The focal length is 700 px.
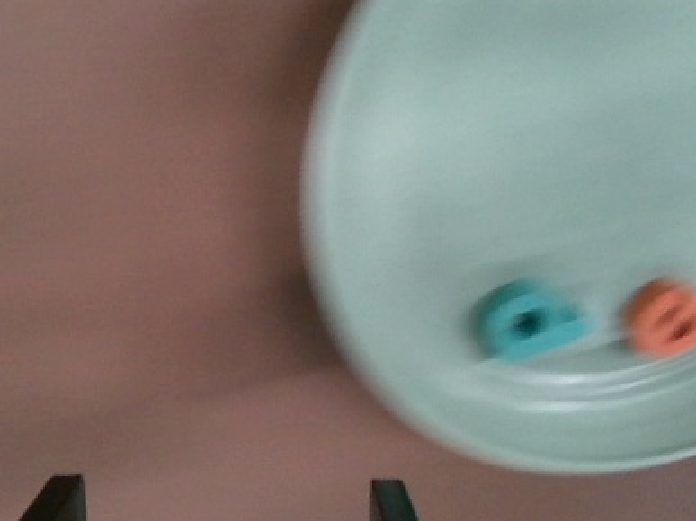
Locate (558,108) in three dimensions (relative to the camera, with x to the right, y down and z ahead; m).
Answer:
(0.060, -0.044, 0.206)

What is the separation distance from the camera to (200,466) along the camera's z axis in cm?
24.3

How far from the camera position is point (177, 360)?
0.224 meters

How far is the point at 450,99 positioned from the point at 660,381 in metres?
0.124

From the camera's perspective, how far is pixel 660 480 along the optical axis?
0.279m

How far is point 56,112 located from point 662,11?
0.556ft

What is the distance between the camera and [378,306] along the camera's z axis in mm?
210

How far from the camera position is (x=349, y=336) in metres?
0.202

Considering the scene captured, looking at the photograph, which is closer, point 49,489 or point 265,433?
point 49,489

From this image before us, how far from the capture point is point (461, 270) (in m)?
0.220

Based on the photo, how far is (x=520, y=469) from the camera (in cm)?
26.6

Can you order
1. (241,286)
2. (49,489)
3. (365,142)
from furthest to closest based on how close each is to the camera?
(241,286)
(365,142)
(49,489)

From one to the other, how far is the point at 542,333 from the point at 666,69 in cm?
8.6

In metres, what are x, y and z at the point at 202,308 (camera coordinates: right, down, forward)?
(-0.046, 0.015, 0.217)

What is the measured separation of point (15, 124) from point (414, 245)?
0.120 m

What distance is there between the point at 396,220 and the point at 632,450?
0.376ft

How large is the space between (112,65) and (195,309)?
78 mm

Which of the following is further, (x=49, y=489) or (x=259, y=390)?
(x=259, y=390)

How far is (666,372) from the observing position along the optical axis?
24.5cm

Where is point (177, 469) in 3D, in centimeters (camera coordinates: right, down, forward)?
(-6.1, 7.4, 24.2)

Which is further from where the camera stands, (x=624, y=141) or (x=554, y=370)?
(x=554, y=370)

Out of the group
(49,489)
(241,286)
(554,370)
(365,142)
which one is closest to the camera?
(49,489)

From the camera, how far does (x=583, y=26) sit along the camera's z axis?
197 mm
